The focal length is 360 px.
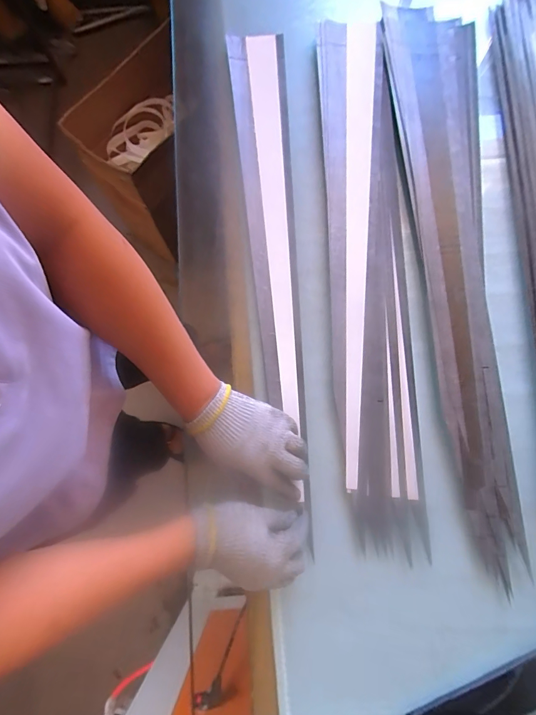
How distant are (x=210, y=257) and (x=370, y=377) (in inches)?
11.01

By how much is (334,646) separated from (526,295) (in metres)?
0.539

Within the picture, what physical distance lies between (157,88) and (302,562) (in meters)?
1.251

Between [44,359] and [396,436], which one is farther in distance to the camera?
[396,436]

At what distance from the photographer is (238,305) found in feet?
1.657

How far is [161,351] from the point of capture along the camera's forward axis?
0.360 metres

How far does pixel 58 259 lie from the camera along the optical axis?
11.56 inches

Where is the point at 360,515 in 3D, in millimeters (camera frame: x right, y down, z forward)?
(116, 199, 453)

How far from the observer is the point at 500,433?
46.8 centimetres

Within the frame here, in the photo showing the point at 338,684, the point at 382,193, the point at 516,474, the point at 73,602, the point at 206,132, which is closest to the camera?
the point at 73,602

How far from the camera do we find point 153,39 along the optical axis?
0.994 metres

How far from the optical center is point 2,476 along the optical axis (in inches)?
8.73

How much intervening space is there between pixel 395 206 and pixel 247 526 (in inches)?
18.46

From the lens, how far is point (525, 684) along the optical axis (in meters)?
0.407

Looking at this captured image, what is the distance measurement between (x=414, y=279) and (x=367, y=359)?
0.134 metres

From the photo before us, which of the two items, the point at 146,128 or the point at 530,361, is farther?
the point at 146,128

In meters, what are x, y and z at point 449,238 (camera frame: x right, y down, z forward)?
(0.267, -0.175, 0.531)

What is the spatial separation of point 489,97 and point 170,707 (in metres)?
1.095

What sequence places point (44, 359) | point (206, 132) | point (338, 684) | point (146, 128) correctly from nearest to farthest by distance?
point (44, 359) < point (338, 684) < point (206, 132) < point (146, 128)

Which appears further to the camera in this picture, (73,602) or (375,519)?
(375,519)

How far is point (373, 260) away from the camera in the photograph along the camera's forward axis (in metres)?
0.521

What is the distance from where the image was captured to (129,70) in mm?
1057

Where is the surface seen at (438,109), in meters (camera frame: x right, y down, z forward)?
(0.295, -0.430, 0.622)
